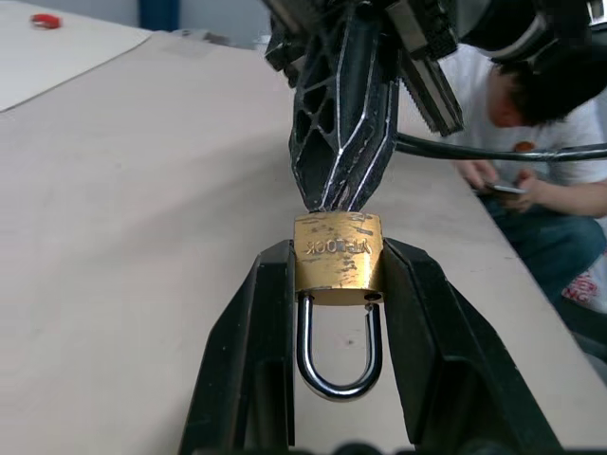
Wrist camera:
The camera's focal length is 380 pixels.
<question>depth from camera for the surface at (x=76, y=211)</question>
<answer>~20.6 centimeters</answer>
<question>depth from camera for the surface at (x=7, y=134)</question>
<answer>~25.6 centimeters</answer>
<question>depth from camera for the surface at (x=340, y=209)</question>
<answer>~10.6 centimeters</answer>
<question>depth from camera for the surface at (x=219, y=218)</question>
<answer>~22.7 centimeters</answer>
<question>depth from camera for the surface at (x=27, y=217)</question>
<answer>~19.5 centimeters</answer>
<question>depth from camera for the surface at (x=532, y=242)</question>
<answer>~89.2 centimeters</answer>
